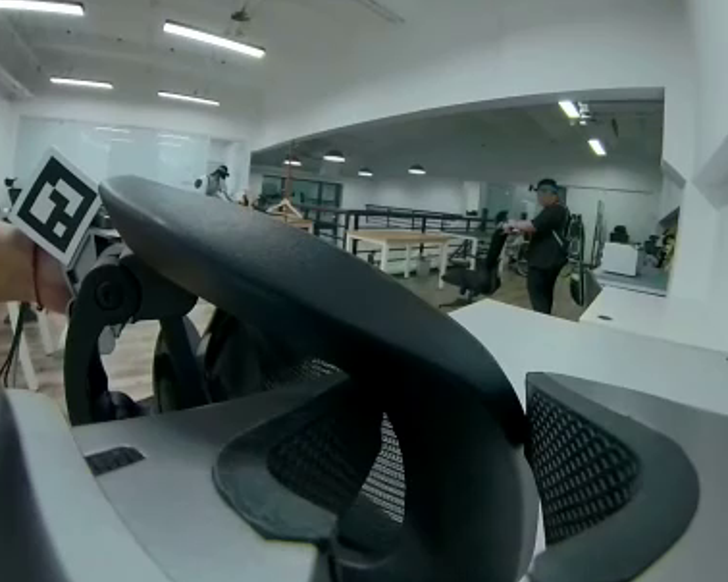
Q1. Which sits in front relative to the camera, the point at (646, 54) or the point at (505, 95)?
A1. The point at (646, 54).

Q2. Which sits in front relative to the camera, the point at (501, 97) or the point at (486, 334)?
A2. The point at (486, 334).

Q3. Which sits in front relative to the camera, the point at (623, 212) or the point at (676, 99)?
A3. The point at (676, 99).

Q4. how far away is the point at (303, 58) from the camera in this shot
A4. 4.18 m.

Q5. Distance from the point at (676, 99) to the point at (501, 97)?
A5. 1.34 m.

